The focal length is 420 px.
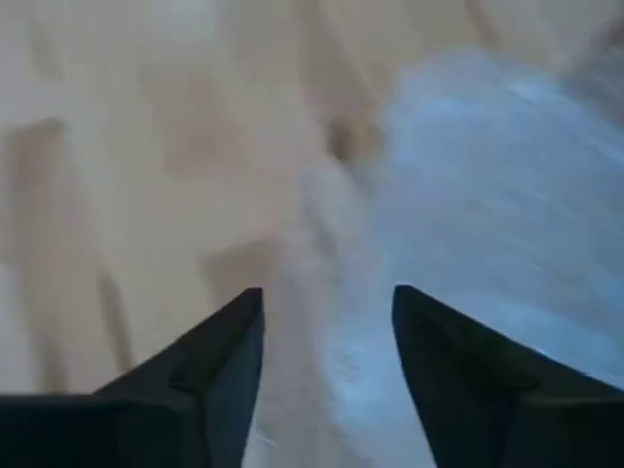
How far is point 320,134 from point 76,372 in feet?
0.572

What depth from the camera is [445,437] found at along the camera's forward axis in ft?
0.260

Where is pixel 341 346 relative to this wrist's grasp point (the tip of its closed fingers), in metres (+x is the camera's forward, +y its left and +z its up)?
(0.101, -0.007, -0.037)

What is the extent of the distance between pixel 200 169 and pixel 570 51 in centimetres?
25.3

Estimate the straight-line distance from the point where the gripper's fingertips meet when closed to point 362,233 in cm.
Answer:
12.2

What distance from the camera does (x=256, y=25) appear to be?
10.17 inches

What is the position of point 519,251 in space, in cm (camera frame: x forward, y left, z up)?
(23.7, -11.5, -1.0)

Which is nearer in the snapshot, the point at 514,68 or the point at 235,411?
the point at 235,411

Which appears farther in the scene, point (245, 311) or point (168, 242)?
point (168, 242)

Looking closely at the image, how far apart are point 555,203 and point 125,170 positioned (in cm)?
24.3

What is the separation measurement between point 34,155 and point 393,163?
19.5 centimetres

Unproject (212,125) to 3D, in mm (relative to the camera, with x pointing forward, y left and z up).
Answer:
(236, 56, 61)

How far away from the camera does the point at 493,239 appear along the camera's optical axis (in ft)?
0.777

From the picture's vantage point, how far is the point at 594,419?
1.84 inches

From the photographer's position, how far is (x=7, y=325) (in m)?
0.193

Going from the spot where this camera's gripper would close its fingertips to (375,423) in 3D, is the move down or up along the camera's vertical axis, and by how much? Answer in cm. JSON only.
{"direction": "down", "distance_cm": 7.2}

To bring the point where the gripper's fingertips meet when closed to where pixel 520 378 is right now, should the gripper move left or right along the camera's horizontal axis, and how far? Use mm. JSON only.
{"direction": "right", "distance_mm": 24}

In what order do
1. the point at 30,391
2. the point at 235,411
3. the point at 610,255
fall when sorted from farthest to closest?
the point at 610,255, the point at 30,391, the point at 235,411

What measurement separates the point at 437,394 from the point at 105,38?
261 mm

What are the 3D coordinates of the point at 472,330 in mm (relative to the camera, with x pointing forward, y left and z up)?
(79, -30, -18)

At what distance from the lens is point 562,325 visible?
0.228 m

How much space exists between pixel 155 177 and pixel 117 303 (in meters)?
0.068

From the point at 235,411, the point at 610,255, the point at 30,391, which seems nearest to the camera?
the point at 235,411

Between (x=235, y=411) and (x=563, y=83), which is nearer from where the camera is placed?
(x=235, y=411)

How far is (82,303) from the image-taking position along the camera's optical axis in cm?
20.0

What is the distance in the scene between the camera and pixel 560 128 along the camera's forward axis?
264 mm

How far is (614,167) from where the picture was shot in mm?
260
